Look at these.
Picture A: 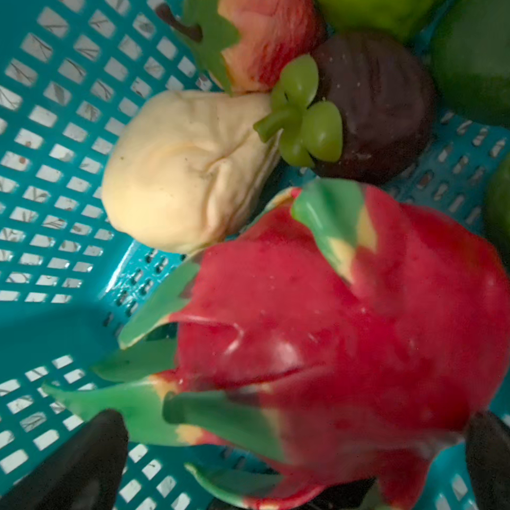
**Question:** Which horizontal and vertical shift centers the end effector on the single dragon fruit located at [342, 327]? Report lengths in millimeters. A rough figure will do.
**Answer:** right by 12 and up by 25

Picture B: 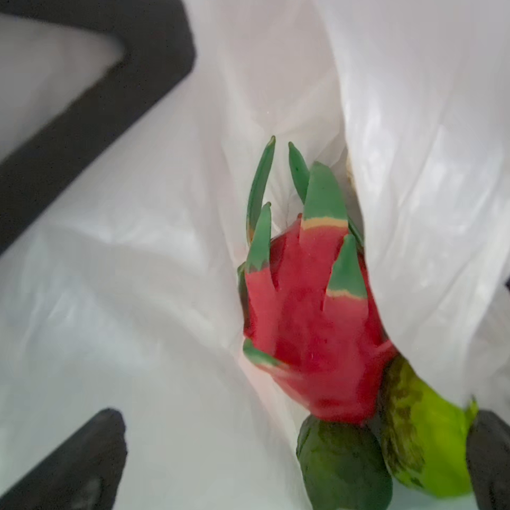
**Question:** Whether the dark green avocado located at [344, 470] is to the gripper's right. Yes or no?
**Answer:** Yes

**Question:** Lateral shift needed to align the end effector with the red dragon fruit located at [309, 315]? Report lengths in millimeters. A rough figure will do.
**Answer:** right by 6

